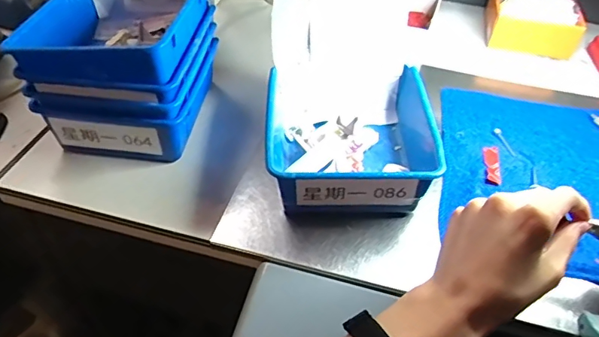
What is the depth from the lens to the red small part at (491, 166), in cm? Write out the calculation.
Edges: (490, 146), (494, 185)
Real size parallel to the image plane ~ 4.3 cm
Size in the image = sqrt((494 - 490)**2 + (185 - 146)**2) = 39 px
Focal length ~ 480 px
Depth = focal length * real size / size in the image = 480 * 4.3 / 39 = 52.9 cm
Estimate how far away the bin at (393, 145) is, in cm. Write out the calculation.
Edges: (265, 139), (441, 140)
Real size parallel to the image plane ~ 18.5 cm
Size in the image = sqrt((441 - 265)**2 + (140 - 139)**2) = 176 px
Depth = focal length * real size / size in the image = 480 * 18.5 / 176 = 50.5 cm
